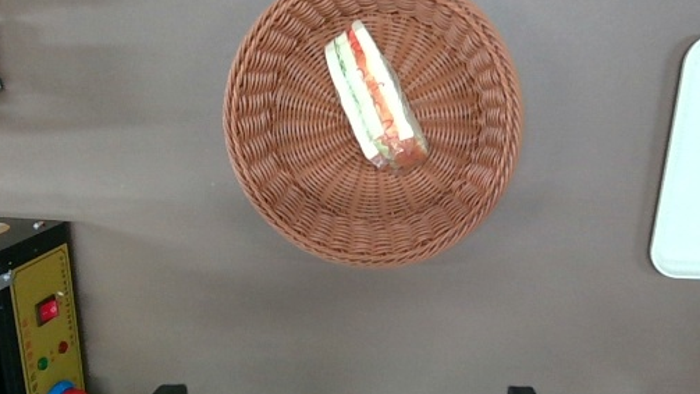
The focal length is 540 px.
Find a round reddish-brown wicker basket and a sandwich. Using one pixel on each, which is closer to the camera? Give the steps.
Round reddish-brown wicker basket: at (277, 173), depth ≈ 57.9 cm
Sandwich: at (375, 98), depth ≈ 47.4 cm
Depths: 47.4 < 57.9
Closer: sandwich
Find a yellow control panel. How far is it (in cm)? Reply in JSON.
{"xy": [42, 341], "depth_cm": 58.7}
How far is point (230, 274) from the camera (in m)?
0.636
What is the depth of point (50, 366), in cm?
60.1
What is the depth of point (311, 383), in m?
0.671
